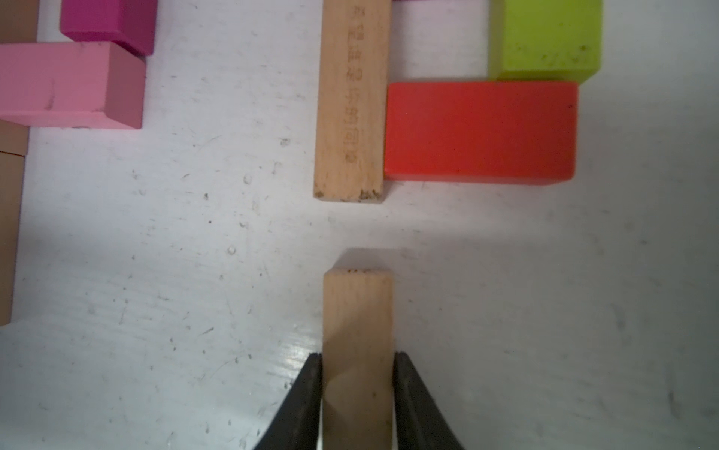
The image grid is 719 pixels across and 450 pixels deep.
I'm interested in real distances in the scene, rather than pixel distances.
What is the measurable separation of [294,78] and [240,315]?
0.096 meters

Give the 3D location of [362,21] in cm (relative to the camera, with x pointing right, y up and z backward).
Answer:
(0.2, 6.6, -8.9)

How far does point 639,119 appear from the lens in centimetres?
9.1

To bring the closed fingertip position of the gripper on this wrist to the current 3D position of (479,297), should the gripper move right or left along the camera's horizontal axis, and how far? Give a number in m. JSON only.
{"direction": "right", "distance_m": 0.046}

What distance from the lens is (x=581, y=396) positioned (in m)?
0.091

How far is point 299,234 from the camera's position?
0.342 ft

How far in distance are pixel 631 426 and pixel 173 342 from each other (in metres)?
0.180

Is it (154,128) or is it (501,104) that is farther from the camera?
(154,128)

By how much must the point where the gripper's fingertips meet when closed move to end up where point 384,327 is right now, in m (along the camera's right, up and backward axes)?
(0.009, 0.017, 0.009)

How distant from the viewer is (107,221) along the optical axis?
0.375ft

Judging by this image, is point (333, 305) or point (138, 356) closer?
point (333, 305)

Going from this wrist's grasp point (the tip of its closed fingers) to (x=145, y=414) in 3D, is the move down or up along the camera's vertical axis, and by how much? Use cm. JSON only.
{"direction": "down", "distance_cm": 2.8}

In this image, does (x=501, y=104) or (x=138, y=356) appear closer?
(x=501, y=104)

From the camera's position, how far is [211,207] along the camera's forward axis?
10.9 centimetres

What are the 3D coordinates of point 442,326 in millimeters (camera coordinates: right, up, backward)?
(33, -37, -97)

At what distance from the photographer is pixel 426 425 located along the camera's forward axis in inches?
2.50

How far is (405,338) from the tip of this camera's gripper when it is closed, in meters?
0.020

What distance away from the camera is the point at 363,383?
8.6 cm

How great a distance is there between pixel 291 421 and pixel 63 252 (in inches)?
5.31

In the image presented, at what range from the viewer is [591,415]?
0.091 metres

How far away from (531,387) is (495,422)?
0.71 inches

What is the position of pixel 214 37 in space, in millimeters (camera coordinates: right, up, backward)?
(-62, 75, -110)

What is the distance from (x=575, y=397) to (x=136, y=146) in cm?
20.2

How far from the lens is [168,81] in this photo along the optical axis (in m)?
0.112
